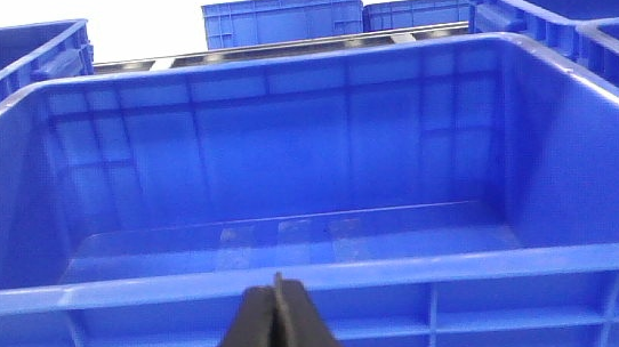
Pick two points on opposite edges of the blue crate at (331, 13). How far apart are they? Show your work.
Physical size: about 39.8 cm
Edges: (205, 27), (361, 10)
Size in the image = sqrt((361 - 205)^2 + (27 - 10)^2) = 157 px
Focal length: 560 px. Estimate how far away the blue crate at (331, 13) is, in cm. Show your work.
Distance = focal length * physical size / size in the image = 560 * 39.8 / 157 = 142.0 cm
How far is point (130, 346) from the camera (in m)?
0.218
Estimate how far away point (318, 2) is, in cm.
141.5
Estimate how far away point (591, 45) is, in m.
0.435
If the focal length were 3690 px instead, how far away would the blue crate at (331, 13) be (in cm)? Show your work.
Distance = focal length * physical size / size in the image = 3690 * 39.8 / 157 = 935.4 cm
